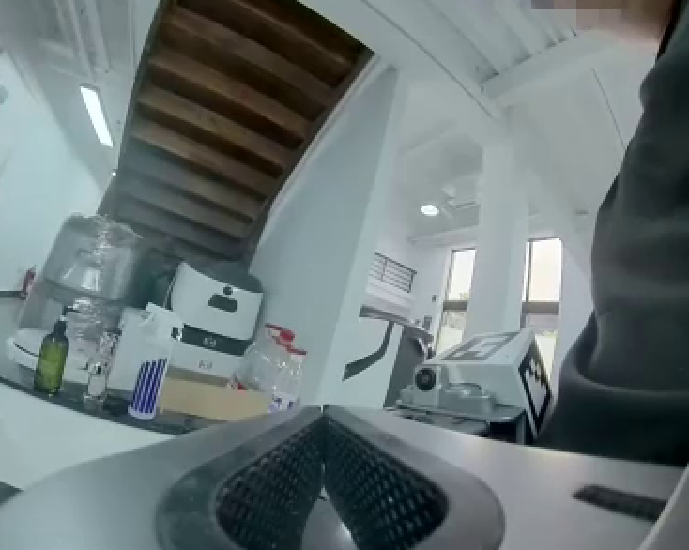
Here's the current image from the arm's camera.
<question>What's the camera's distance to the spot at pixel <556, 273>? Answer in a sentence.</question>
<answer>From where the picture was taken, the spot at pixel <556, 273> is about 563.4 cm away.</answer>
